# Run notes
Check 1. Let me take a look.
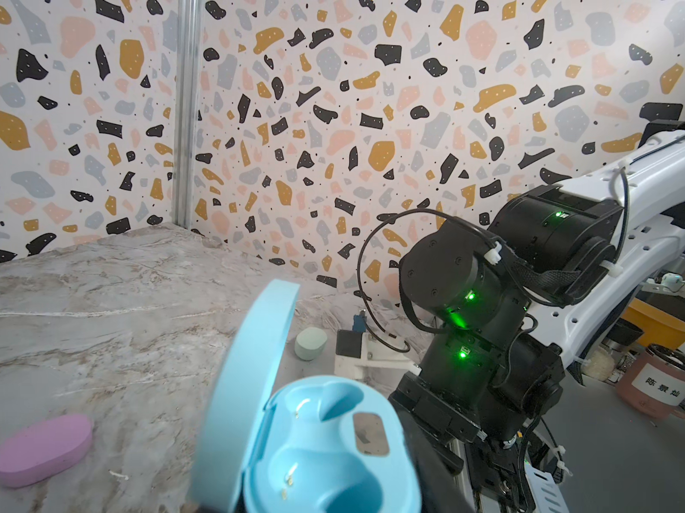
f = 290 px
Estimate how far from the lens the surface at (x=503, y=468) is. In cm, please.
~34.7 cm

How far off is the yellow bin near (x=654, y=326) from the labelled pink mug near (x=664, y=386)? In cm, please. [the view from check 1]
~18.7 cm

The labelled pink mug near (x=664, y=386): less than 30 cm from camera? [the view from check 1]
nope

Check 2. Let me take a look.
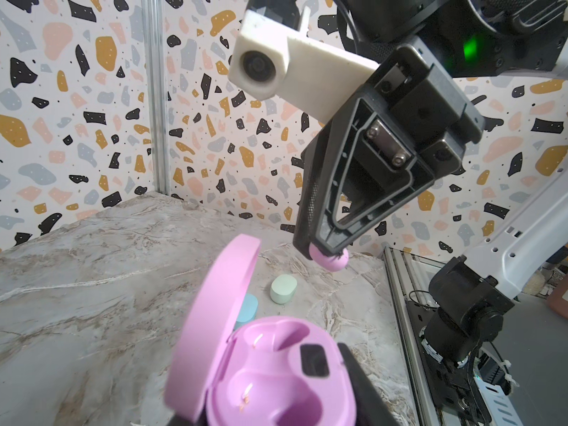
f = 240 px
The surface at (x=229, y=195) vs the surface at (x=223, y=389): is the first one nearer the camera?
nope

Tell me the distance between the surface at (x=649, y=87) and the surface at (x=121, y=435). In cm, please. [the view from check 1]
~92.5 cm

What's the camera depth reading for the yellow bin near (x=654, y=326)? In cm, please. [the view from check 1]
~67.5 cm

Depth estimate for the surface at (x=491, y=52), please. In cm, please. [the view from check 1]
~58.1 cm

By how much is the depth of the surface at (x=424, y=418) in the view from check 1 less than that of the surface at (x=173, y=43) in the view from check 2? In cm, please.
42.2 cm

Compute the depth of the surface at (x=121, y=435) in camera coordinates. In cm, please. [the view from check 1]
~26.5 cm

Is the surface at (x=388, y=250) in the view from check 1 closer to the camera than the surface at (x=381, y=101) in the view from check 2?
nope

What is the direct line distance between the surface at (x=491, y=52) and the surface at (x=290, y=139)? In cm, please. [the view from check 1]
~43.8 cm

